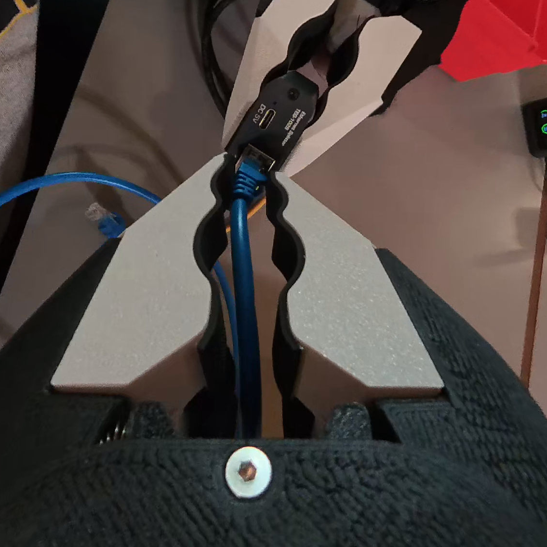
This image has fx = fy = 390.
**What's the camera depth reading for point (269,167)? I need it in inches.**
5.8 inches.

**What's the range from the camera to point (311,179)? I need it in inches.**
Looks like 14.3 inches.

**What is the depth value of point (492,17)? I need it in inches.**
Somewhere near 12.8 inches.

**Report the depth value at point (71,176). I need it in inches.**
I'd estimate 9.7 inches.

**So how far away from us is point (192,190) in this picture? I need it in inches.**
It's 4.4 inches away.

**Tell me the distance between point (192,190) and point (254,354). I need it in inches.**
I get 2.1 inches.

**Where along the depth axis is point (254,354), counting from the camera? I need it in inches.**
Approximately 4.8 inches.

